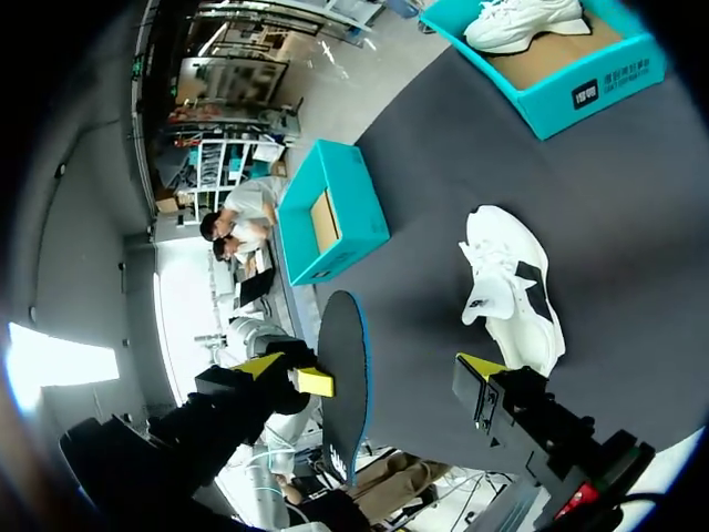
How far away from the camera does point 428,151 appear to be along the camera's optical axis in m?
0.437

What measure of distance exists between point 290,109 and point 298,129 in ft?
1.773

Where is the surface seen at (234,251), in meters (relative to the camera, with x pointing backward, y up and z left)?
(-1.901, 0.203, 1.285)

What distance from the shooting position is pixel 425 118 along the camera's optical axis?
1.386 ft

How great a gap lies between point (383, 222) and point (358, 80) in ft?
7.040

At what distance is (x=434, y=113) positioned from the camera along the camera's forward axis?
403 millimetres

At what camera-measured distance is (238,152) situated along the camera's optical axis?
288.1cm

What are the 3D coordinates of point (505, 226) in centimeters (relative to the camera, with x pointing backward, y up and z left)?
(-30.4, 6.9, -20.0)

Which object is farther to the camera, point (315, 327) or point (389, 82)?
point (389, 82)

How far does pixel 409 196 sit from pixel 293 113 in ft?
11.401

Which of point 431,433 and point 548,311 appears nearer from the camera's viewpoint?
point 548,311

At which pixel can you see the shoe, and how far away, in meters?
[510,288], 0.259 meters

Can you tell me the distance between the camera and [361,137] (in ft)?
1.950

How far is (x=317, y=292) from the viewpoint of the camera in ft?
2.986

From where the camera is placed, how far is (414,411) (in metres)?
0.556

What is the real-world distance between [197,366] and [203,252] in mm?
2276

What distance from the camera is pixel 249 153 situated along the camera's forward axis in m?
3.016

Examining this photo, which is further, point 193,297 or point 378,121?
point 193,297

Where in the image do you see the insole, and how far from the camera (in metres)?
(345, 377), 0.191 metres
